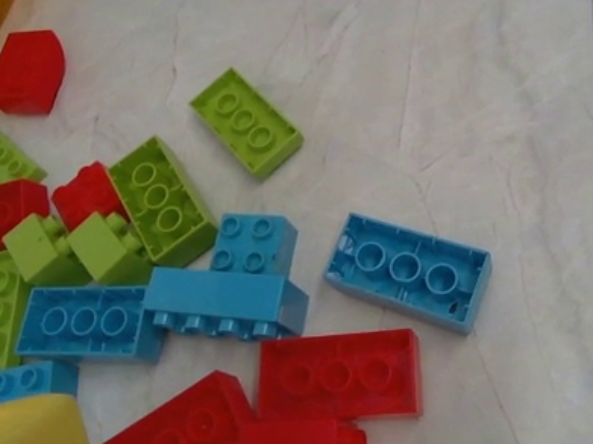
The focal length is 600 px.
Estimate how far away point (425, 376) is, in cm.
24.7
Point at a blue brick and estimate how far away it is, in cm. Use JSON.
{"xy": [417, 275], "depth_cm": 24.3}
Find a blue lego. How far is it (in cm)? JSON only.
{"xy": [249, 306], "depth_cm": 24.4}
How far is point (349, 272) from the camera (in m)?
0.259
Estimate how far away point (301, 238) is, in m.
0.287
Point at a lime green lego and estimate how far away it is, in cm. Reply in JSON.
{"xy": [238, 115], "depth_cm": 31.3}
